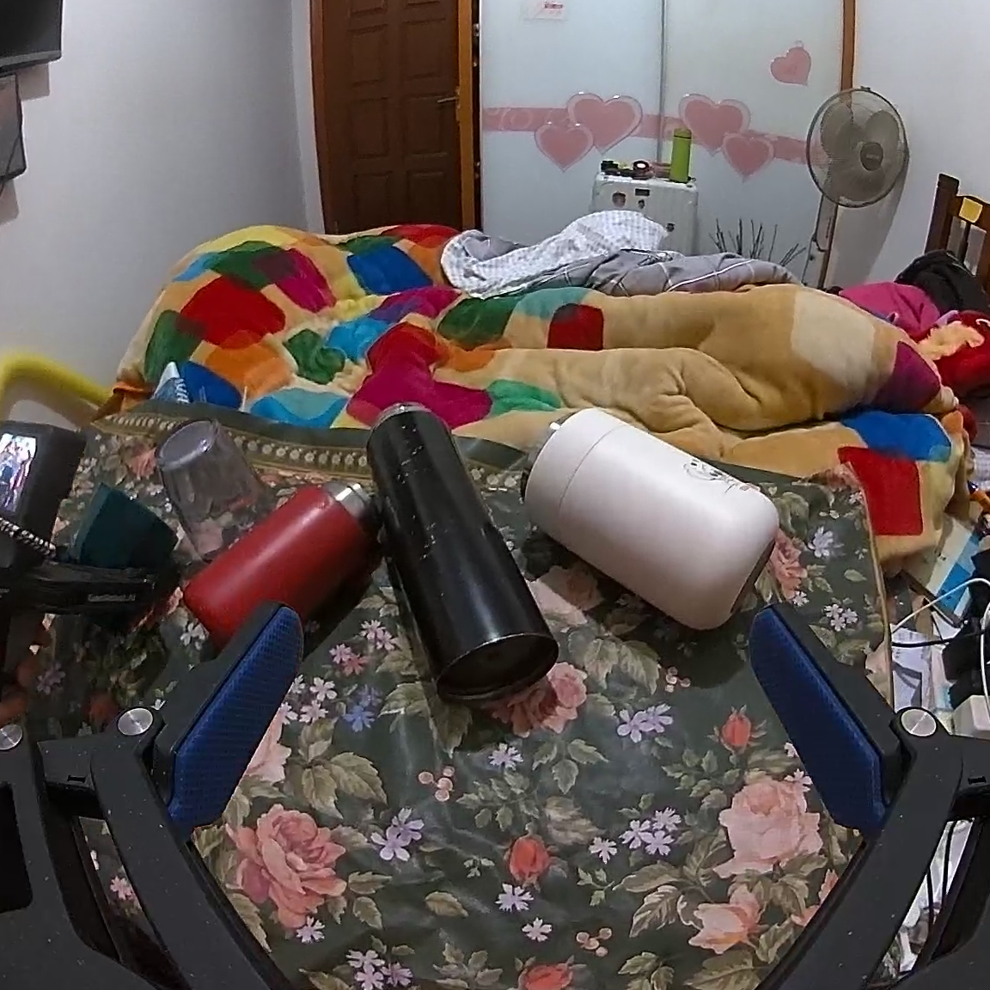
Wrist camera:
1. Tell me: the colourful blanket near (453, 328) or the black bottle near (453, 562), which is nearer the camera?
the black bottle
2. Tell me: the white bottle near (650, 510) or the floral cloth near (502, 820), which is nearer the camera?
the floral cloth
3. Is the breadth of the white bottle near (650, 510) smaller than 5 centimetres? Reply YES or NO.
NO
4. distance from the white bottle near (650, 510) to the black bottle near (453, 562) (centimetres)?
roughly 10 centimetres
